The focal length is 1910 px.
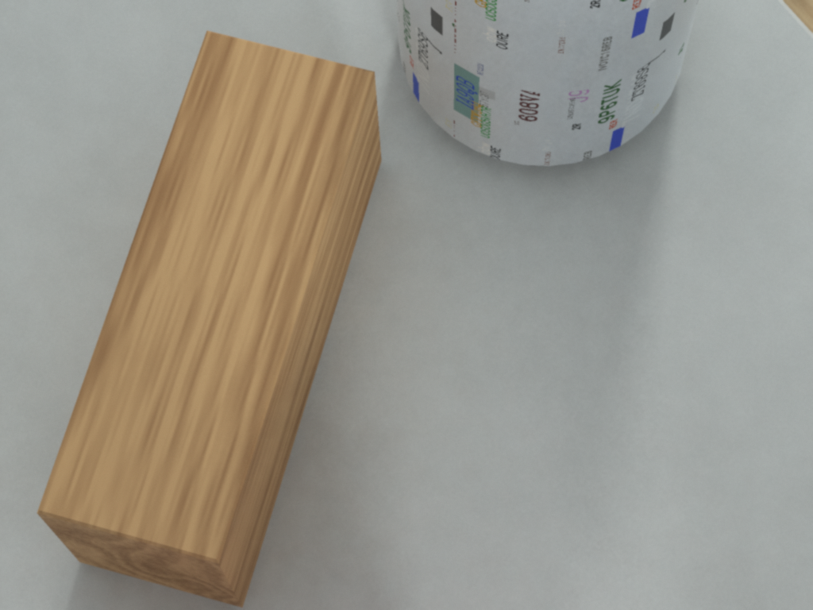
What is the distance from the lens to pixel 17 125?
509 millimetres

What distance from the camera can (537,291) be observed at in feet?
1.61

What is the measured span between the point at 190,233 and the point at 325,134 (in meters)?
0.04

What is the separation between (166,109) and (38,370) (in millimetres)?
79

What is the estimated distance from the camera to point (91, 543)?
43.8 cm

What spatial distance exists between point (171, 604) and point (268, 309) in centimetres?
8.3

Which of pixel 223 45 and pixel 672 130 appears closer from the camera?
pixel 223 45

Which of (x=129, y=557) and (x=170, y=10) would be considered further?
(x=170, y=10)

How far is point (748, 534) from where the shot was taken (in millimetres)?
469

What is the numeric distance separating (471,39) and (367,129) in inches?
1.53

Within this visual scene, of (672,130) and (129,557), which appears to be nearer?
(129,557)

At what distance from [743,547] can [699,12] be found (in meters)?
0.15

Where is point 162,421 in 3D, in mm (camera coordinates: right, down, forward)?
(-54, 26, 425)

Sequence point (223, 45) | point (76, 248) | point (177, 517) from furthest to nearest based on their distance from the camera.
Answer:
point (76, 248), point (223, 45), point (177, 517)

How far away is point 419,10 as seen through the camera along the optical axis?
1.485 feet

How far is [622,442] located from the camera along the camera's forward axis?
1.565 feet

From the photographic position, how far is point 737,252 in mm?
493

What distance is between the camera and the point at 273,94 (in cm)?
45.2

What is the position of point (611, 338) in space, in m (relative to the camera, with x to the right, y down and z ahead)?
(0.052, 0.009, 0.486)

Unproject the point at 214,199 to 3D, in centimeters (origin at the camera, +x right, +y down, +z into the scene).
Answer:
(-4.5, -2.4, 44.3)

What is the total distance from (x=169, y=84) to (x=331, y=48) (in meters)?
0.04

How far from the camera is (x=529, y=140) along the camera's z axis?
482mm

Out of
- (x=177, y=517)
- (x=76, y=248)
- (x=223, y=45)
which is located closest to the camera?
(x=177, y=517)
